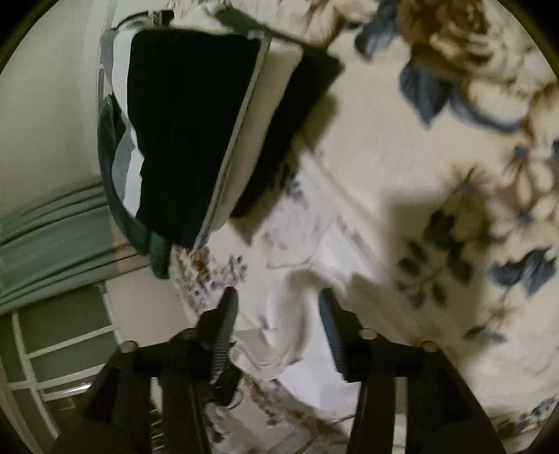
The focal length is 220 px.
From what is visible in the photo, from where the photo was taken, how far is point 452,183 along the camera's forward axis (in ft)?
0.227

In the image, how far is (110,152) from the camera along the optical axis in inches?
18.07

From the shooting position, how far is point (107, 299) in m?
1.095

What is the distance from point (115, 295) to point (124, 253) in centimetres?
32.6

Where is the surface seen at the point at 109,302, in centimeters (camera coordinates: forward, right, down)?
(110.0, -114.0, 44.5)

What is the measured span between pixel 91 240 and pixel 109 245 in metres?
0.176

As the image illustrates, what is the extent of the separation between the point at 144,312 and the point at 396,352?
153.3 centimetres

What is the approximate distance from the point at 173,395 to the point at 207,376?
2.0 centimetres

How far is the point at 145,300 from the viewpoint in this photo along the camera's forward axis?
1234 mm

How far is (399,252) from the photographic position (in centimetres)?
10.1

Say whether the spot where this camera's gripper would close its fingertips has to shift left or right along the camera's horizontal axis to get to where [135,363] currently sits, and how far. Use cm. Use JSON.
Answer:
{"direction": "left", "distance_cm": 5.3}

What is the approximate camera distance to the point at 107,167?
464 millimetres

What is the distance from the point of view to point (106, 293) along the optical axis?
106.4 cm

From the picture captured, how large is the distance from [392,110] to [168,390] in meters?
0.145

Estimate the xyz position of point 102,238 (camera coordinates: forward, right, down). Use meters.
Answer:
(1.232, -1.304, 0.007)

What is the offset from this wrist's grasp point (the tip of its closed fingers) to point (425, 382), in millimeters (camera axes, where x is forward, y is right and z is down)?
(-84, 49, 12)

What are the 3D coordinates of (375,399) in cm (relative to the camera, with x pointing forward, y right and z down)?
(4.3, 2.9, 4.6)

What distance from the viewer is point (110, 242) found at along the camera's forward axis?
4.112 feet

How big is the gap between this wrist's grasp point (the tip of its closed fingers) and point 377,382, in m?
0.086

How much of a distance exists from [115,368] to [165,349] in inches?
0.91

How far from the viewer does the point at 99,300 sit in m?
1.069
